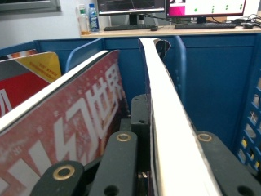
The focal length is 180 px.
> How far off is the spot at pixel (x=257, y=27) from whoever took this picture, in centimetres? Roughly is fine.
120 cm
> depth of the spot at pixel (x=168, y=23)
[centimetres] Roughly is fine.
173 cm
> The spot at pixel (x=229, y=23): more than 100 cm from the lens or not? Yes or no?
yes
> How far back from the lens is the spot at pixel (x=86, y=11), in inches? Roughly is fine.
52 in
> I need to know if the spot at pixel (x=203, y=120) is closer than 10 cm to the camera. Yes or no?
no
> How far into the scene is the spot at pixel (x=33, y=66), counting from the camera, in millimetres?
192 mm
